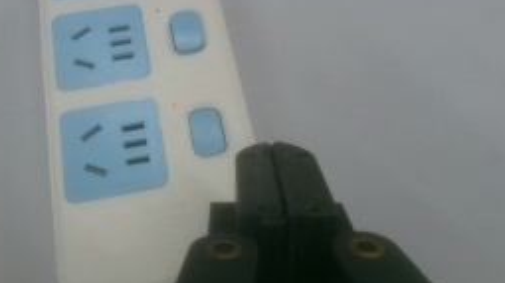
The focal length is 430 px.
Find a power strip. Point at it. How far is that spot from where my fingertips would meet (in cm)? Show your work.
Where the fingertips would meet: at (267, 175), depth ≈ 11.2 cm
Power strip: at (115, 92), depth ≈ 15.5 cm
Forward = object depth − fingertip depth = 15.5 − 11.2 = 4.3 cm
Right of the fingertips ≈ -5.1 cm
Down from the fingertips ≈ -2.8 cm
Total distance = √(forward² + right² + down²) = √(4.3² + (-5.1)² + (-2.8)²) = 7.2 cm
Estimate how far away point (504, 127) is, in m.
0.190
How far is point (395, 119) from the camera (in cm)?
18.9
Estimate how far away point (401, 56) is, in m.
0.201
